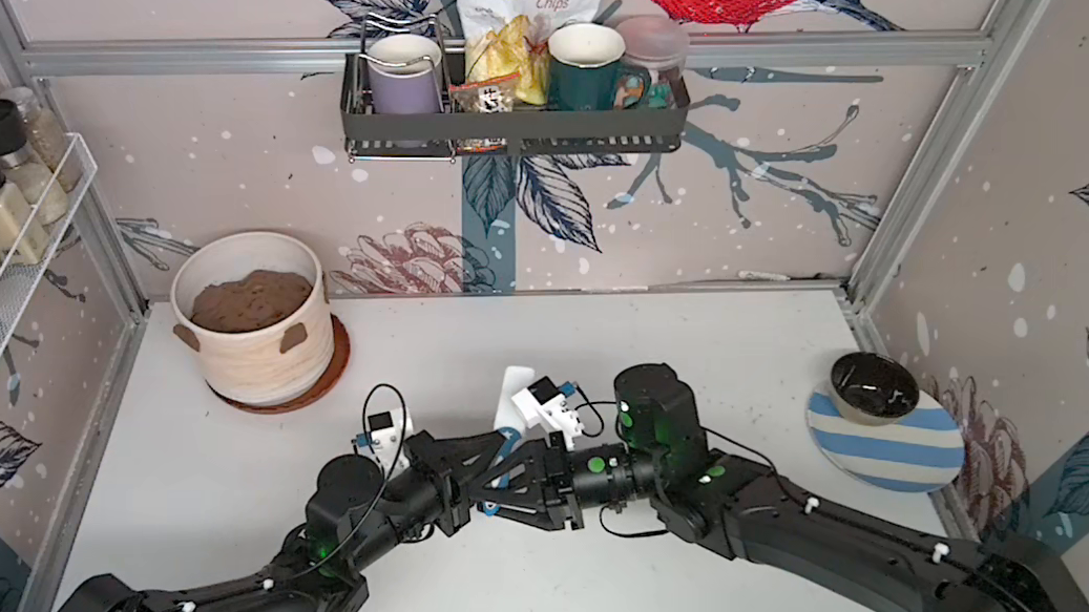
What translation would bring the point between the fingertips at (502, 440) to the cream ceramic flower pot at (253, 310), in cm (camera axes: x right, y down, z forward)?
-33.4, -15.4, 26.1
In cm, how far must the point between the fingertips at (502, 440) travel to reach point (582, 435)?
9.0
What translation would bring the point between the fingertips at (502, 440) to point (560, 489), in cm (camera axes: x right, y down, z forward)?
4.5, 3.1, -12.3
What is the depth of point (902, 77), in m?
1.02
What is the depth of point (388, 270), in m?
1.25
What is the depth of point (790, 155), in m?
1.13
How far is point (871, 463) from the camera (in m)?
1.03
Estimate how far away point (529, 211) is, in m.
1.20
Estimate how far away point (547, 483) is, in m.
0.71
